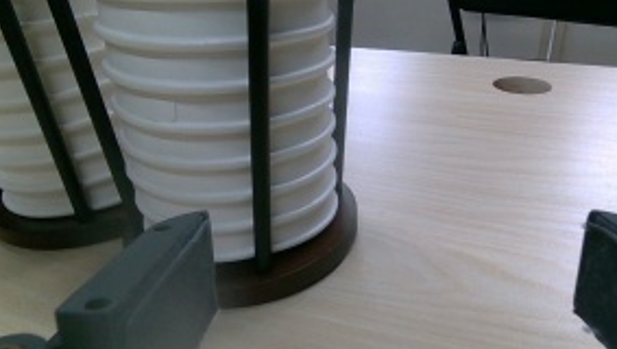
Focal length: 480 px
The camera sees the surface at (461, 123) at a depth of 33.7 centimetres.
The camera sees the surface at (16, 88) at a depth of 21.0 centimetres.
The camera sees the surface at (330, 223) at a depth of 21.4 centimetres.
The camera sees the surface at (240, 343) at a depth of 17.3 centimetres.
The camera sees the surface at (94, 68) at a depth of 21.0 centimetres.
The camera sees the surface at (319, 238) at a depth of 20.5 centimetres.
